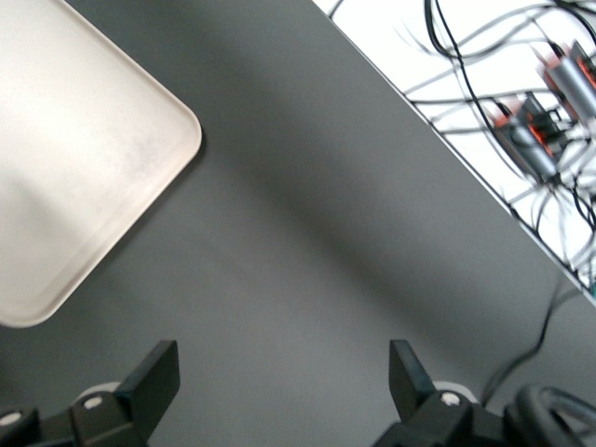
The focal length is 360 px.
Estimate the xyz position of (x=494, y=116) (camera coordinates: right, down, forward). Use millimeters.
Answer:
(255, -142, 471)

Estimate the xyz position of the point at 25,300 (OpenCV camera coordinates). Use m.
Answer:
(-0.273, 0.075, 0.350)

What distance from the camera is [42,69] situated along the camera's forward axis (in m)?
0.351

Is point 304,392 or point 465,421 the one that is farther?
point 304,392

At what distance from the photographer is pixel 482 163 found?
18.43 inches

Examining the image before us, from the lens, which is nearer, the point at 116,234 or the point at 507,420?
the point at 507,420

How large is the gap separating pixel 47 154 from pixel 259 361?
0.310 meters

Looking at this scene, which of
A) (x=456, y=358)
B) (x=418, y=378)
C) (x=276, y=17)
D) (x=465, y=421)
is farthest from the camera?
(x=456, y=358)

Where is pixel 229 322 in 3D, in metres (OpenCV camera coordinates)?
(-0.081, 0.109, 0.397)

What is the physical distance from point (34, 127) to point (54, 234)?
10.7 cm

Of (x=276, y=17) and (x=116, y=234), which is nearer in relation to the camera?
(x=116, y=234)

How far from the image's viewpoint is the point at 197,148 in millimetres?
385

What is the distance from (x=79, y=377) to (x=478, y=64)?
59.4cm

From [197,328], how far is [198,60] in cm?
29.1

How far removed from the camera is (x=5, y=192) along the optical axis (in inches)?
13.62

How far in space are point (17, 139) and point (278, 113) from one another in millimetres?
263

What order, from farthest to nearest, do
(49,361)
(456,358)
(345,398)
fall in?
(456,358)
(345,398)
(49,361)

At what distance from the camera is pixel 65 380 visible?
361 millimetres

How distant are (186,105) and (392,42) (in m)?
0.259

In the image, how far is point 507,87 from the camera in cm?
47.4

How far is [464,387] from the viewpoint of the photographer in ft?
1.524

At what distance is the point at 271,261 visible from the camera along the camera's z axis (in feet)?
1.335

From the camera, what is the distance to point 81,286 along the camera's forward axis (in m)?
0.362
